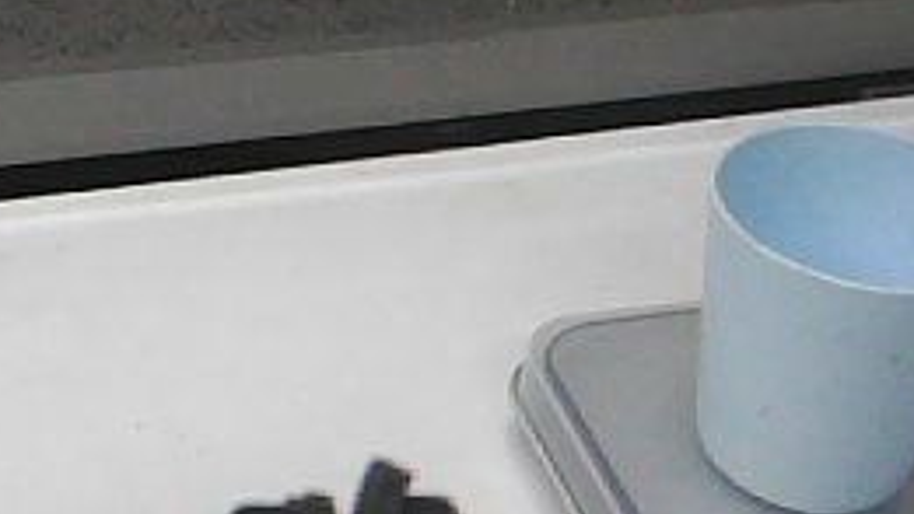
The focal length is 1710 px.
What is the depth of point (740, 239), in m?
0.410
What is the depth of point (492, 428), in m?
0.529
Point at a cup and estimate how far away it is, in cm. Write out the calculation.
Position in the image: (863, 250)
Edges: (832, 511), (874, 129)
Apparent span = √((874 - 832)² + (511 - 129)²) = 384 px
True span ≈ 10.0 cm
Distance = focal length · true span / apparent span = 1710 · 10.0 / 384 = 44.5 cm
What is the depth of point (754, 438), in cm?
44.1
